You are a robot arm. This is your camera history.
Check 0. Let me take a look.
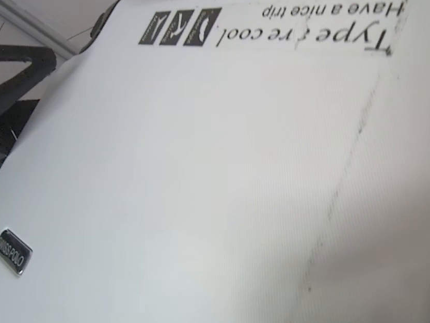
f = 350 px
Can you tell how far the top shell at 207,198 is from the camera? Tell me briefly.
About 17.2 cm from the camera.
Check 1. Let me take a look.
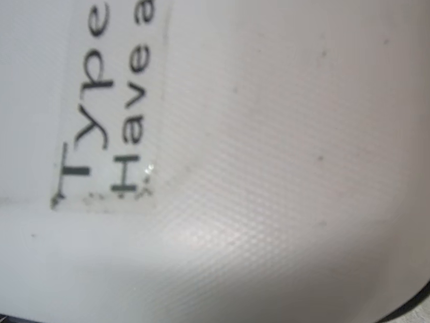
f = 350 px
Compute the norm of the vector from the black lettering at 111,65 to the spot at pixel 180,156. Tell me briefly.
Best guess: 3.3 cm.
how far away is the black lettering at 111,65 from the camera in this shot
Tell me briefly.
It's roughly 9.4 cm from the lens.
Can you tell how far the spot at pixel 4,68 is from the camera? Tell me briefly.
Its depth is about 12.4 cm.
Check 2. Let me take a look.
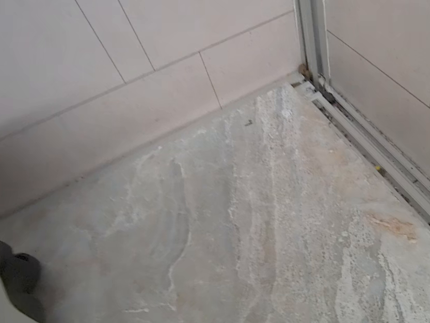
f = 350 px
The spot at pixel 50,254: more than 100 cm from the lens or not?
No
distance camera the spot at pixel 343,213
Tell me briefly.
33.8 cm or so.
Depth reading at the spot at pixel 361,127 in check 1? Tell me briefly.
The camera is 6.3 cm from the spot at pixel 361,127 in check 1.
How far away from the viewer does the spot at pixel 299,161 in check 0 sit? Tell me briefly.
Its depth is about 14.4 cm.
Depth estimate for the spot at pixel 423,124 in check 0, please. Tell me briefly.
The depth is 11.6 cm.
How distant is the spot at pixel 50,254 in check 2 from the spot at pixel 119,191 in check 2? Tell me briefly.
Best guess: 9.1 cm.
